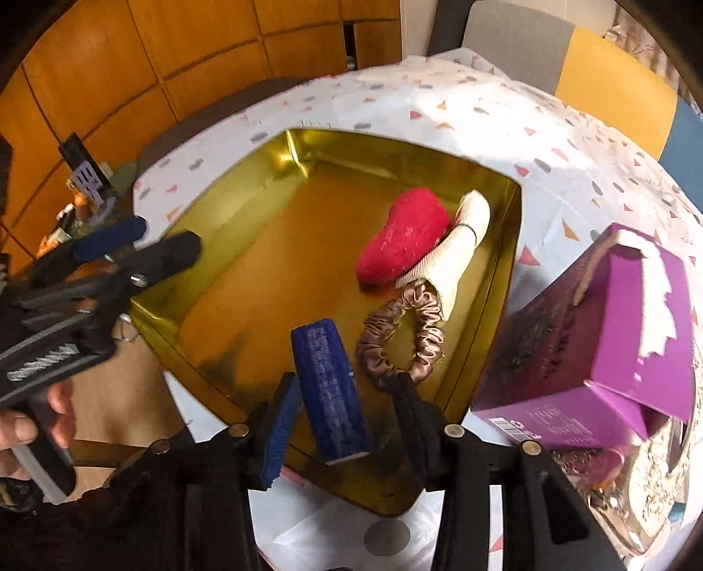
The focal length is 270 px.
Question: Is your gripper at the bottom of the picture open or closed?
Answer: Open

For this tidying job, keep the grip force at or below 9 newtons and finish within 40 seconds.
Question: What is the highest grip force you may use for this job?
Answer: The highest grip force I may use is 9 newtons.

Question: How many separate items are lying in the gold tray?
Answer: Four items

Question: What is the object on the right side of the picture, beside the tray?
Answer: A torn purple cardboard box

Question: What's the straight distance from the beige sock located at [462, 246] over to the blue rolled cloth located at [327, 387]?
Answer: The 3D distance between the beige sock located at [462, 246] and the blue rolled cloth located at [327, 387] comes to 128 mm.

